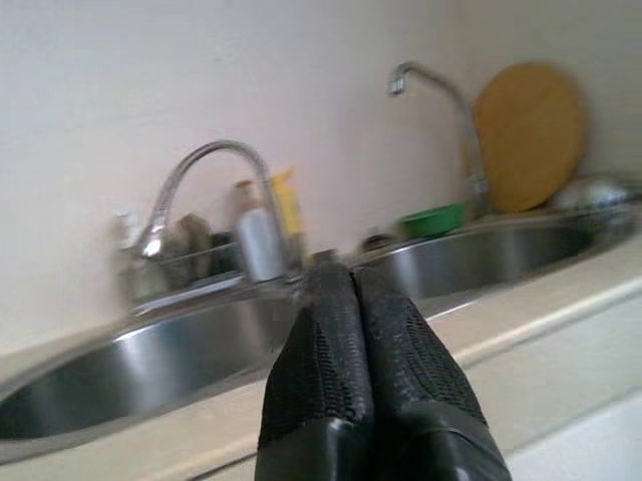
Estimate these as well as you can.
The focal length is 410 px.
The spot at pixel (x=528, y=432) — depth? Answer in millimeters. ~274 mm.
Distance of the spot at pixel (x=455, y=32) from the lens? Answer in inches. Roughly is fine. ~36 in.
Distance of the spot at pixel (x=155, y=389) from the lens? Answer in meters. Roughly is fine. ~0.61 m.
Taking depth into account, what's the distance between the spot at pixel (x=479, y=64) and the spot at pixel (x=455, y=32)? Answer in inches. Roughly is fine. ~4 in.
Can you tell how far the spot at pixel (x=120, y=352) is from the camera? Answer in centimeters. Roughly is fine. ~60 cm.
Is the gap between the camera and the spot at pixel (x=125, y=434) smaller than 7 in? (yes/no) No.
